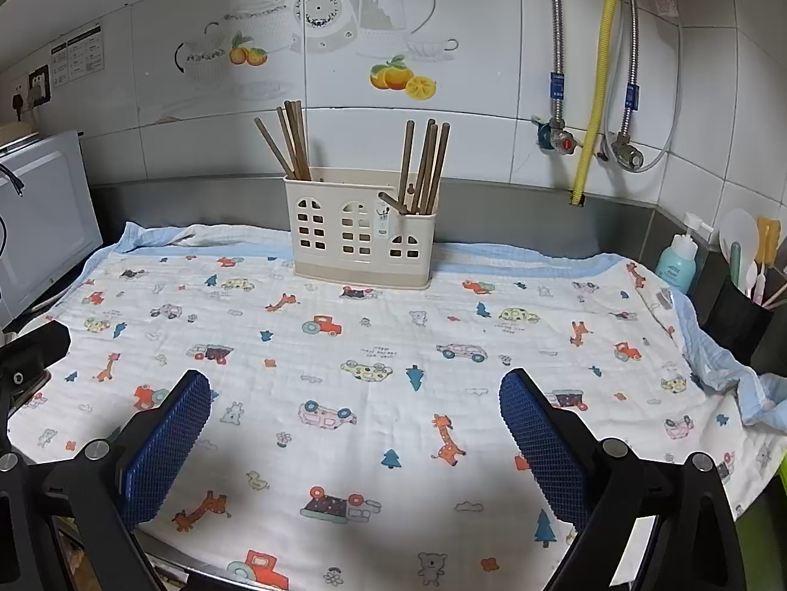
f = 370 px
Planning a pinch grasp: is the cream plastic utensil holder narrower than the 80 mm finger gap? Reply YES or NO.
NO
